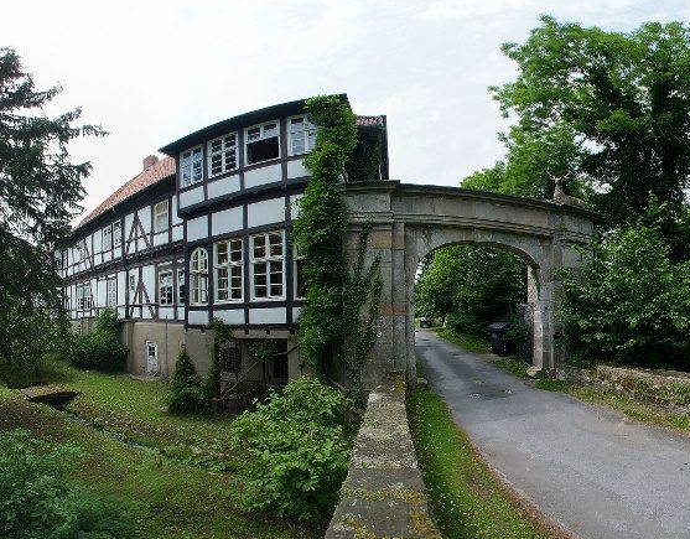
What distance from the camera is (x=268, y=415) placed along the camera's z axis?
8.49 meters

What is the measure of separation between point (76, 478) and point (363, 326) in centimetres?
716

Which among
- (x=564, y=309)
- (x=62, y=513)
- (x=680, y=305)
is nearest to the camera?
(x=62, y=513)

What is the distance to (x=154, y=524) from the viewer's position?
786 centimetres

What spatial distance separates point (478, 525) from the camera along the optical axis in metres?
6.35

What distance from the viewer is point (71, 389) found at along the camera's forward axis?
64.7ft

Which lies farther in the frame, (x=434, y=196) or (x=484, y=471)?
(x=434, y=196)

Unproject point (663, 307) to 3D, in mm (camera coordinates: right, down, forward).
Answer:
(7652, 919, 13299)

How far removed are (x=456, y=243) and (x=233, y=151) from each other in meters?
7.56

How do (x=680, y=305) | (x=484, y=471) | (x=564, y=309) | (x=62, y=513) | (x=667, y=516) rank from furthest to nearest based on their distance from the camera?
(x=564, y=309) > (x=680, y=305) > (x=484, y=471) > (x=667, y=516) > (x=62, y=513)

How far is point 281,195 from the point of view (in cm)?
1619

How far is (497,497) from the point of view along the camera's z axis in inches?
287

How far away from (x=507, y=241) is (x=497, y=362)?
655 centimetres

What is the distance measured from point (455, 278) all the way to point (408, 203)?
21.6m

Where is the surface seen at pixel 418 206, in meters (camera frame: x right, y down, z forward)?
(1.95, -1.69, 14.72)

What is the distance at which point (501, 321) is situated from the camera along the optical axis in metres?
24.3

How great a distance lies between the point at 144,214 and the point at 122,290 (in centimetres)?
460

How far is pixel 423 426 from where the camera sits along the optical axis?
11.0 meters

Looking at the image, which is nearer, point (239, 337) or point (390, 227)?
point (390, 227)

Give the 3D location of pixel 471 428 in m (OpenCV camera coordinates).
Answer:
(2.55, 3.19, 11.22)

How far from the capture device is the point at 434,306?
44.7 m

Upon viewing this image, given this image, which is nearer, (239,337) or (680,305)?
(680,305)

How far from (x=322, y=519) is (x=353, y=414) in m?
5.95
